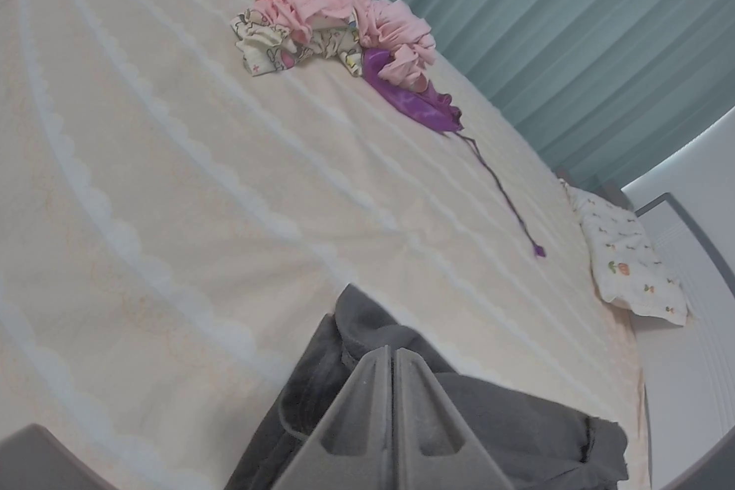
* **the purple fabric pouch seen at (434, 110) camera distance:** 415 mm
